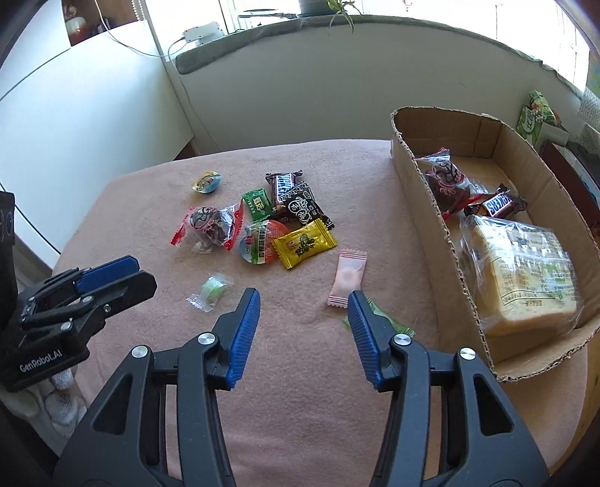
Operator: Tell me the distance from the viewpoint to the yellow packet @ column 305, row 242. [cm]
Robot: 19.0 cm
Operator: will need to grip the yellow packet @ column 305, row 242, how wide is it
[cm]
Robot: 2.5 cm
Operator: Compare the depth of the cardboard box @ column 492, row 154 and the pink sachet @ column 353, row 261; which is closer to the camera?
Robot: The pink sachet
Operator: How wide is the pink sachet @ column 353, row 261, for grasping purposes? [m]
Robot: 0.020 m
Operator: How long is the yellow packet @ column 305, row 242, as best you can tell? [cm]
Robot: 4.7 cm
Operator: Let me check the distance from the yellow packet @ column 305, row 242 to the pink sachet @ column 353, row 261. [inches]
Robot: 1.6 in
